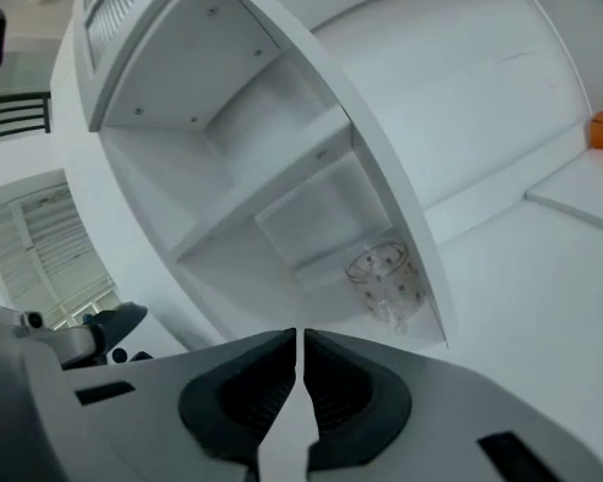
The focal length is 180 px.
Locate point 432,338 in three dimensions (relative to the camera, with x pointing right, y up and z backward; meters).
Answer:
(0.150, -0.112, -0.173)

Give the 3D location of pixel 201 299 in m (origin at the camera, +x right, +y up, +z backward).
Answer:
(-0.137, -0.079, -0.231)

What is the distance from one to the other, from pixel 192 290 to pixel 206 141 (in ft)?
1.112

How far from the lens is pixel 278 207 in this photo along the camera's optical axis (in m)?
0.416

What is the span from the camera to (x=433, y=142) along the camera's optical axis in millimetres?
279

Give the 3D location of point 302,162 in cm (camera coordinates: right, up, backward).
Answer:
(0.1, 6.6, -14.8)

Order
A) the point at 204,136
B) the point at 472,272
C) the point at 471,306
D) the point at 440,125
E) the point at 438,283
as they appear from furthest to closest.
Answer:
1. the point at 204,136
2. the point at 440,125
3. the point at 472,272
4. the point at 471,306
5. the point at 438,283

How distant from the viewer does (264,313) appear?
307 mm

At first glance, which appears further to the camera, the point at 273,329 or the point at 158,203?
the point at 273,329

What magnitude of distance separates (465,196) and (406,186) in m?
0.291

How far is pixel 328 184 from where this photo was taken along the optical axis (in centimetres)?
36.9

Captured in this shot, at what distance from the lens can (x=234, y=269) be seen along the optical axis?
298 mm

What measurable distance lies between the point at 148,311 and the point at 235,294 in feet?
2.161

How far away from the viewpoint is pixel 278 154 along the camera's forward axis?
0.456ft

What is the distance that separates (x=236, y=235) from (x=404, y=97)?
406mm

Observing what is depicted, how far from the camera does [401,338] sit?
0.201 m

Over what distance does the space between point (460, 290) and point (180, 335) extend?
3.363 feet

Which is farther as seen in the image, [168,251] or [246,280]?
[246,280]

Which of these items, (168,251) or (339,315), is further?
(339,315)

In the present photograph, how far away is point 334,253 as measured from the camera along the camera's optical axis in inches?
16.19

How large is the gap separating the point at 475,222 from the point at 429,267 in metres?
0.289

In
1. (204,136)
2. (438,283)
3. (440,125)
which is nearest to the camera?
(438,283)

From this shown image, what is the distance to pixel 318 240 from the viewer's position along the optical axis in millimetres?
419
